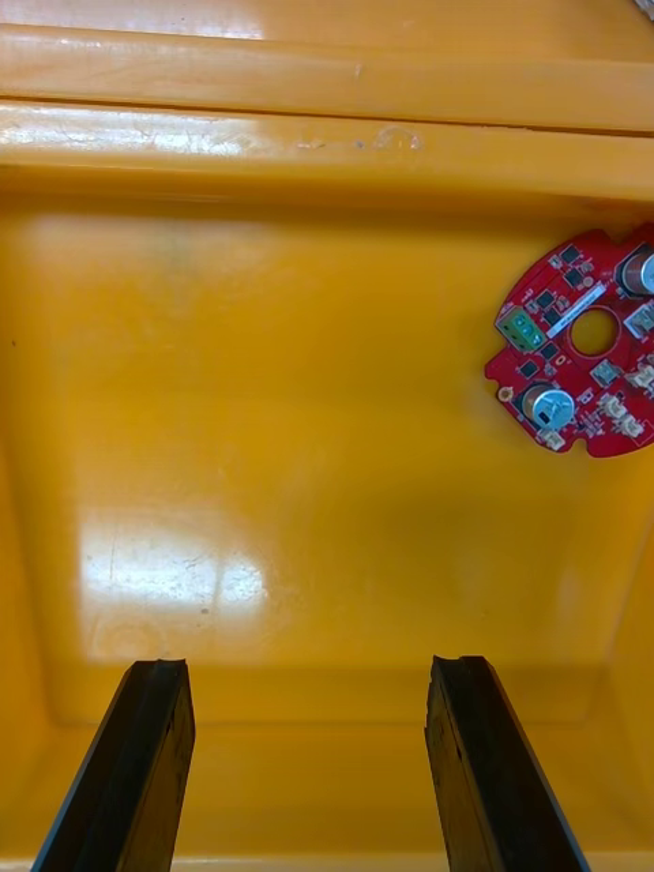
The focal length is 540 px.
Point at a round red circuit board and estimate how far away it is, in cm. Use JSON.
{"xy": [581, 346], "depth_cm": 21.9}
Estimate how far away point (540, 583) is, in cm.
26.7
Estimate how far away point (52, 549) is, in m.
0.253
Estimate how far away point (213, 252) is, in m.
0.207
